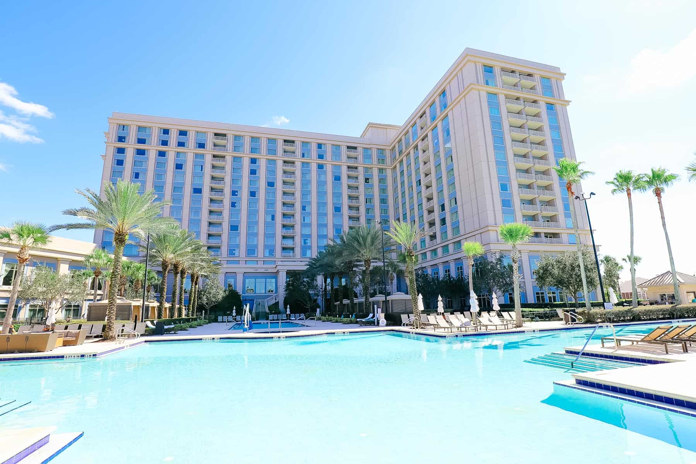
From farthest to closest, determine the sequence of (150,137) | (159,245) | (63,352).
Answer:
(150,137), (159,245), (63,352)

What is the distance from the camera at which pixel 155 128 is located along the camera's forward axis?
58.2 meters

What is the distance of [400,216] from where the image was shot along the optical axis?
6191 centimetres

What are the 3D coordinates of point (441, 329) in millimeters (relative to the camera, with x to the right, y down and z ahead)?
(5753, 5990, 21609)

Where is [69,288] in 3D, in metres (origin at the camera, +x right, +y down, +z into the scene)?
(-24.54, 4.98, 30.98)

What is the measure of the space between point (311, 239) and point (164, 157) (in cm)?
2744

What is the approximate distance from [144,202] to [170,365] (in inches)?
519

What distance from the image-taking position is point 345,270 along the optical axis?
1556 inches

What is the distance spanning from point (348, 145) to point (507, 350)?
2290 inches

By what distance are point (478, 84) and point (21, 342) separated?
156 feet

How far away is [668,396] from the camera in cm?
532

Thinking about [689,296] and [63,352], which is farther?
[689,296]

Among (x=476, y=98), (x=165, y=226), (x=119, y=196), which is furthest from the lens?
(x=476, y=98)

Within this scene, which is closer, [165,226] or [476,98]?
[165,226]

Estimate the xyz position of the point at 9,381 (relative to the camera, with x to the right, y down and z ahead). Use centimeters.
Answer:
(-900, 397, 938)

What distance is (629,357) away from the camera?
9102 mm

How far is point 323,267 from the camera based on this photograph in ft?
138

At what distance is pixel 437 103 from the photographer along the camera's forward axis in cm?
5106

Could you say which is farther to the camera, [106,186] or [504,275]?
[504,275]

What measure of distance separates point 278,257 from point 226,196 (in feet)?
44.5

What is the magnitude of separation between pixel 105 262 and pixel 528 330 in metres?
40.4

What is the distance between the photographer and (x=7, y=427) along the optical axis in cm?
571

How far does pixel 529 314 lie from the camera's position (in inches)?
1192
